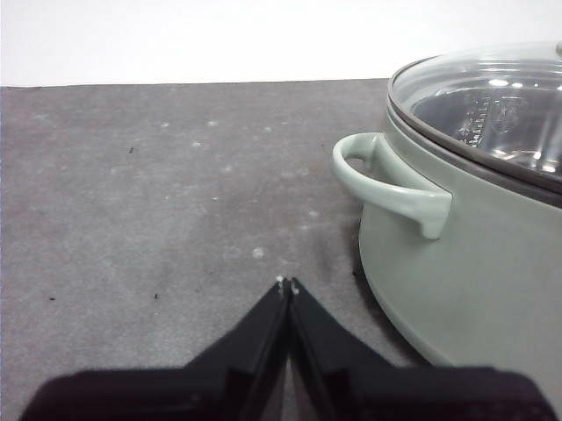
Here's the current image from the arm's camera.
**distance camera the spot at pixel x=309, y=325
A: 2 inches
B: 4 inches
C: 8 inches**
B: 4 inches

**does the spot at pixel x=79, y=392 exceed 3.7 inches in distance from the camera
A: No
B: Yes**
A: No

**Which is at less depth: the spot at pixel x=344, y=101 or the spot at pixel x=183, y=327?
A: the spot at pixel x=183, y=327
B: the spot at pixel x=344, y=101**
A: the spot at pixel x=183, y=327

